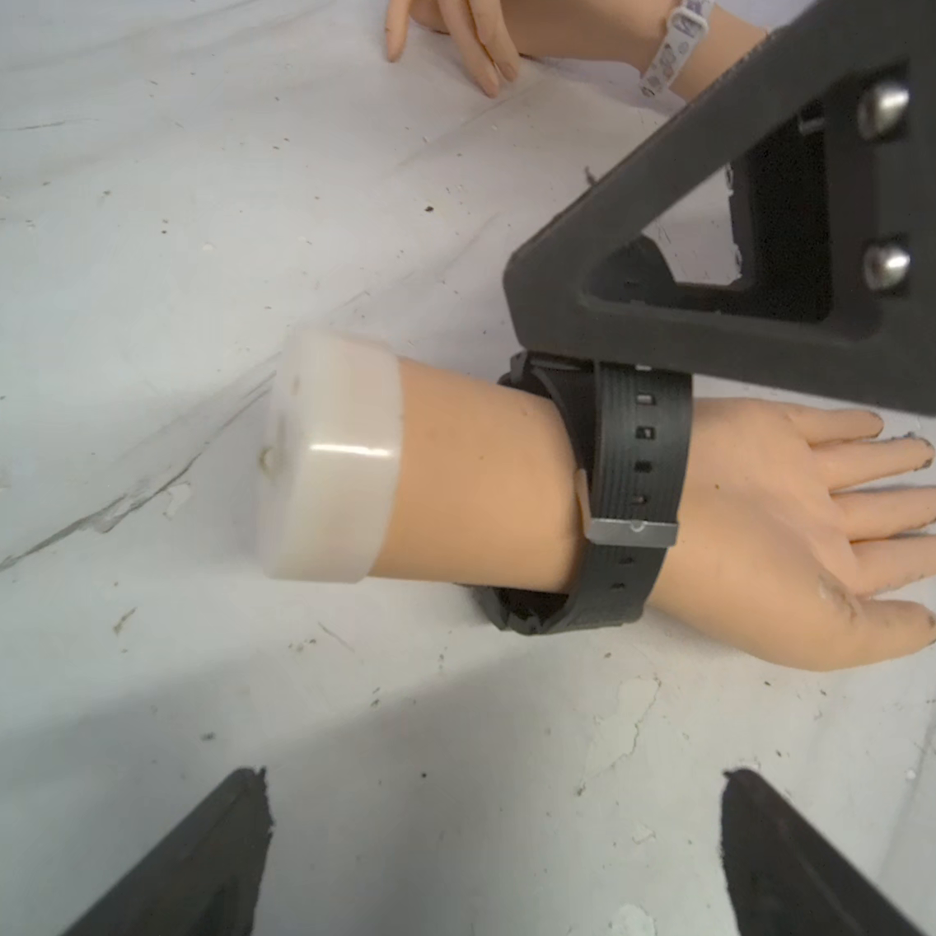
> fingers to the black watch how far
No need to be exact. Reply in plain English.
Right now, the black watch is 73 millimeters from the gripper tips.
